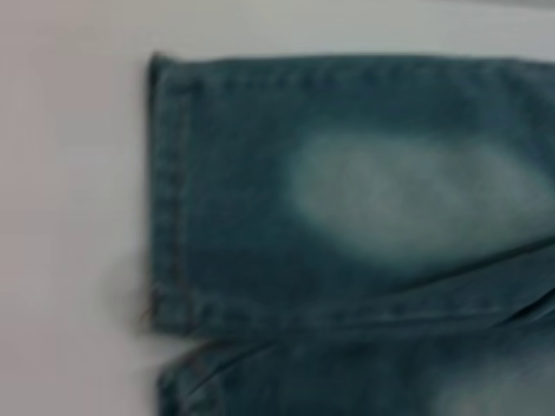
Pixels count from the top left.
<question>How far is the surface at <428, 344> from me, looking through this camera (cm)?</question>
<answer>Approximately 27.8 centimeters.</answer>
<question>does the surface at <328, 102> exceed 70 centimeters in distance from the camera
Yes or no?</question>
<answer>No</answer>
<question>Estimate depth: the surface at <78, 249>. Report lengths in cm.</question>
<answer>Estimated at 26.9 centimeters.</answer>
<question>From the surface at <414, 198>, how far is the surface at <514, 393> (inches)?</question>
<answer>That's roughly 4.7 inches.</answer>
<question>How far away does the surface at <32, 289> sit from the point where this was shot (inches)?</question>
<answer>The depth is 10.0 inches.</answer>
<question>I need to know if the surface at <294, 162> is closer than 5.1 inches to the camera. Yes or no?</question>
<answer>No</answer>
